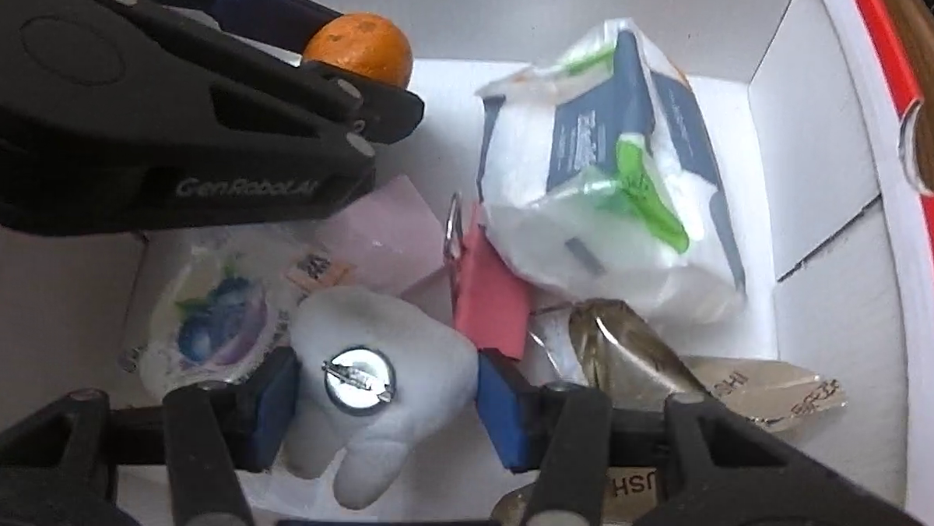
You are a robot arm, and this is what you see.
**Is the white tooth-shaped plush too wide to fit in a gripper that opens to 20mm? (Y/N)**
Y.

**With respect to the image's vertical axis, is the white tooth-shaped plush displaced down or up from the pink binder clip?**
down

